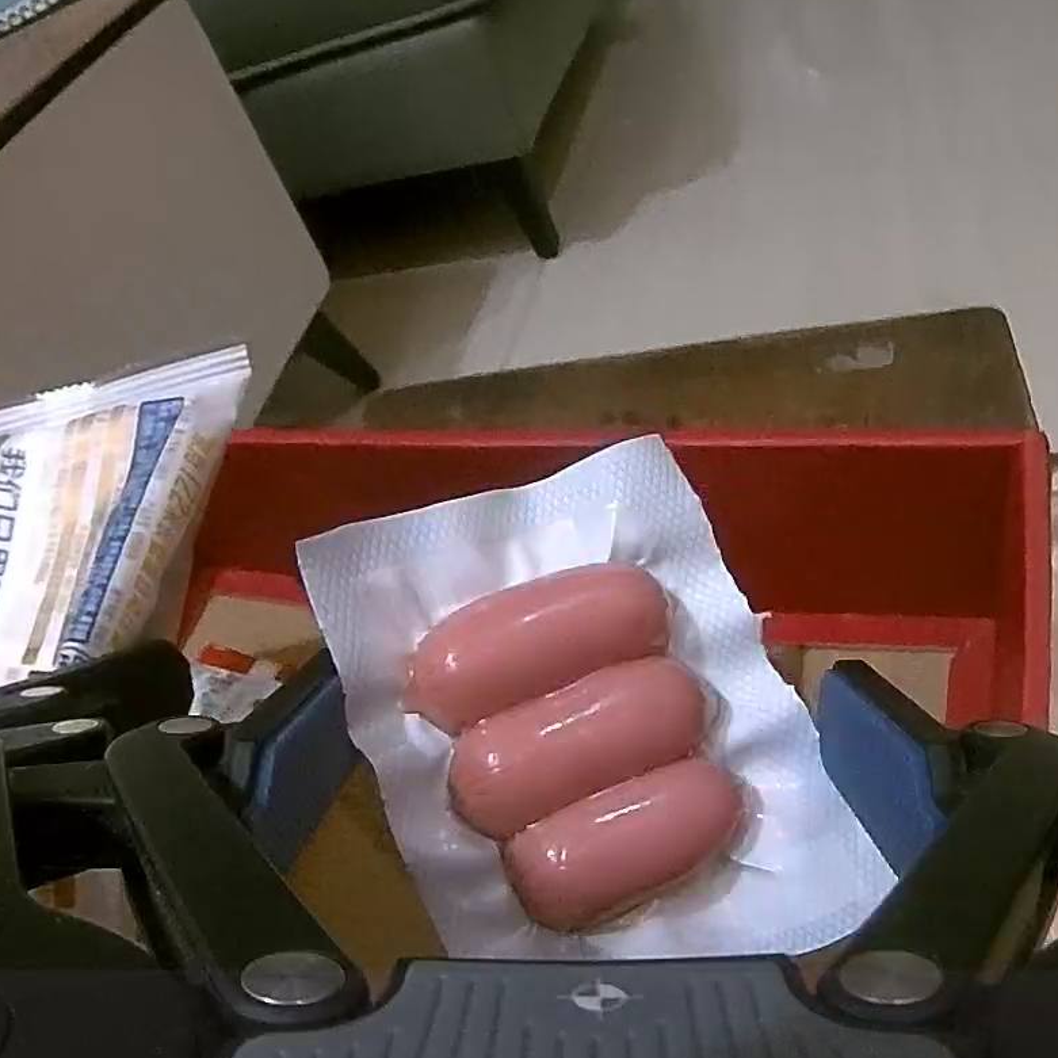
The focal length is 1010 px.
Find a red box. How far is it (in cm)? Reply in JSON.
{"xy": [871, 504], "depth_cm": 22.6}
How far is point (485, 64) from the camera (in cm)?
75.0
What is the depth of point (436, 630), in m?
0.136
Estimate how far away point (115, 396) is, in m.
0.206
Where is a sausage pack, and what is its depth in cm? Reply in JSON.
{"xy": [573, 734], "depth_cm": 12.5}
